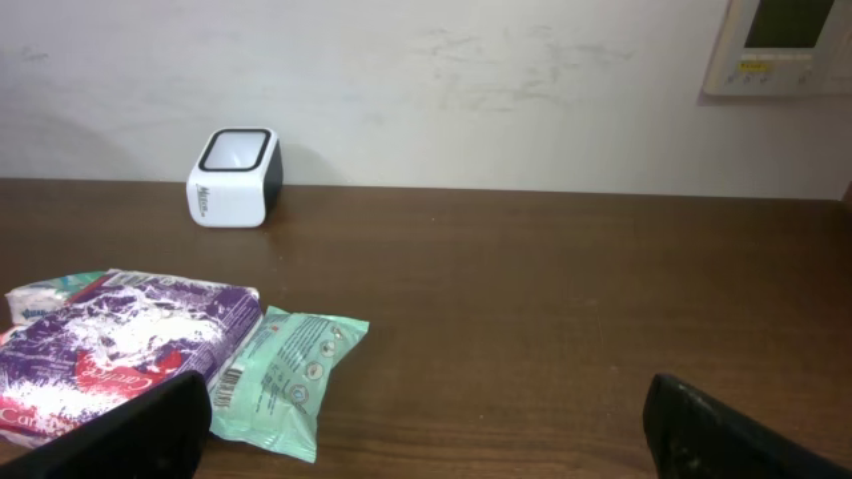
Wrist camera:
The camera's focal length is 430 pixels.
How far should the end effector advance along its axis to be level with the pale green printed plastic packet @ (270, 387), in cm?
Looks like 12.6 cm.
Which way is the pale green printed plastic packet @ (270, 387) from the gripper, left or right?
Left!
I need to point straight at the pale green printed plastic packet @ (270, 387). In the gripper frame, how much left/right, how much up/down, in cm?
Move the gripper 9.2 cm left and 11.9 cm down.
